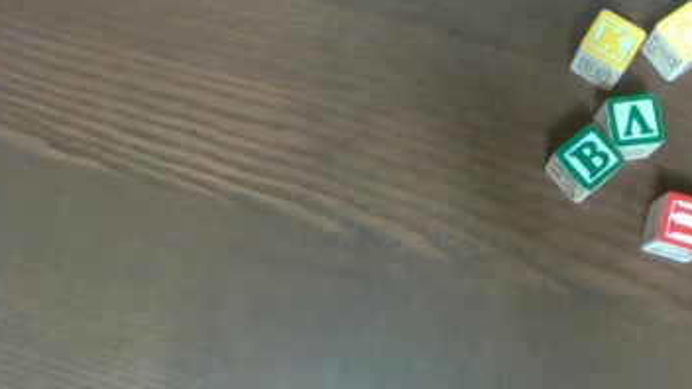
the surface at (657, 230) distance from lens	34.2 centimeters.
closest to lens, the surface at (122, 54) or the surface at (616, 148)	The surface at (616, 148).
the surface at (325, 246) distance from lens	38.9 centimeters.
camera depth of the surface at (288, 213)	39.8 centimeters.
measured depth of the surface at (628, 118)	35.5 centimeters.
Euclidean distance the surface at (628, 118) to the surface at (288, 213)	20.9 centimeters.
the surface at (691, 99) depth from viewpoint	38.4 centimeters.
